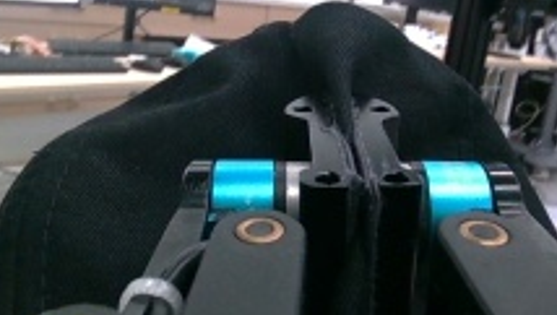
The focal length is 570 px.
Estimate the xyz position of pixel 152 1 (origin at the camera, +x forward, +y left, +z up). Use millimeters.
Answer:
(1898, 431, 534)

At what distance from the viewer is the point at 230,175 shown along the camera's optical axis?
0.092 meters

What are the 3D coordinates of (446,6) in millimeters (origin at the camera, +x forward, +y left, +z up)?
(3177, -961, 867)

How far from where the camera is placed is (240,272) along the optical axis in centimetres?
6.6

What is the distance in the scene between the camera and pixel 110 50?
70.71 inches

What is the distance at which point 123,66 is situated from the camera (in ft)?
5.350

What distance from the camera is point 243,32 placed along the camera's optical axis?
2.906m

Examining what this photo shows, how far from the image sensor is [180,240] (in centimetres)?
8.3

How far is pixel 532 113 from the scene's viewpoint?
3.861 meters

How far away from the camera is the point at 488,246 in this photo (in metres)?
0.070

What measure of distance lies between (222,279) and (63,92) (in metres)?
1.450

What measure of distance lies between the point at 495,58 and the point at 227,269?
2.696m

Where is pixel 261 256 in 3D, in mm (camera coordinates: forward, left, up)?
(69, 2, -12)

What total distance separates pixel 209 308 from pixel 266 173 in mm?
35

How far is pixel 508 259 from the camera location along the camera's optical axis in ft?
0.222
